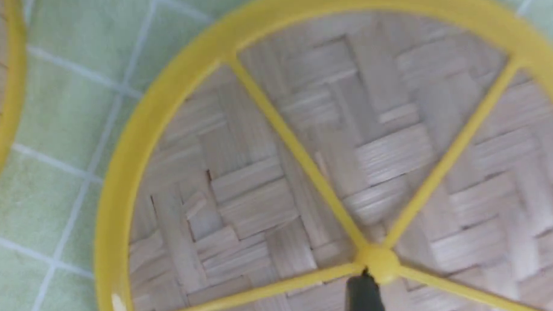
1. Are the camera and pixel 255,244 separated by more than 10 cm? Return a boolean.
true
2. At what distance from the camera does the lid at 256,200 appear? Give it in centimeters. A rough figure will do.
The camera is 23 cm from the lid at 256,200.
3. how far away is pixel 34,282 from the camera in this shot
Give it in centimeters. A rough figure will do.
About 24 cm.
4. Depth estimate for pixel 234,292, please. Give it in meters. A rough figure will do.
Pixel 234,292 sits about 0.23 m away.
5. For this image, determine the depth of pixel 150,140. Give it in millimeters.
About 228 mm from the camera.
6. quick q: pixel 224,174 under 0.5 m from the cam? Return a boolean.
true
